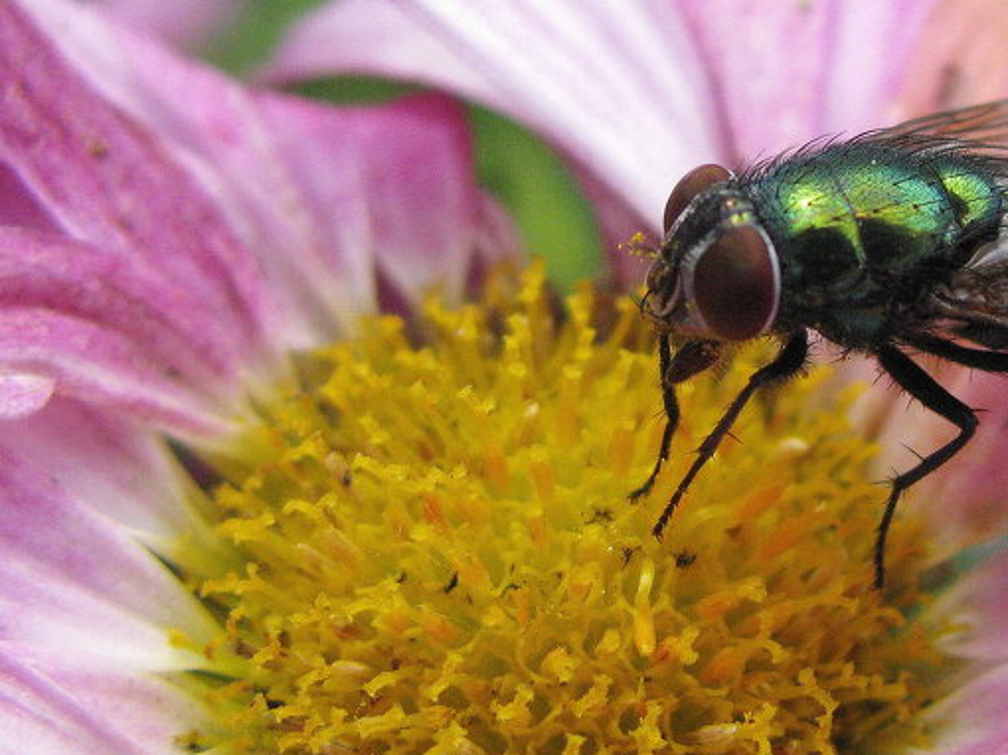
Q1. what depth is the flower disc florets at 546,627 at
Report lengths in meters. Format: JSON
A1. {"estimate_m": 0.047}

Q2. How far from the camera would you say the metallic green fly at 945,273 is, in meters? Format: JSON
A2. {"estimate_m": 0.049}

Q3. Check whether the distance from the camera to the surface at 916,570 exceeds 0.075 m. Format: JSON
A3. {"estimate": false}

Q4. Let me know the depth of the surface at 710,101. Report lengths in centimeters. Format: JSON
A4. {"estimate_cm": 5.4}

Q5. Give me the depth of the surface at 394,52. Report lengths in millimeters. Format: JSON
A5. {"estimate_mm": 54}

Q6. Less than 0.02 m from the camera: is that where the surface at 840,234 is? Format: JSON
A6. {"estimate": false}

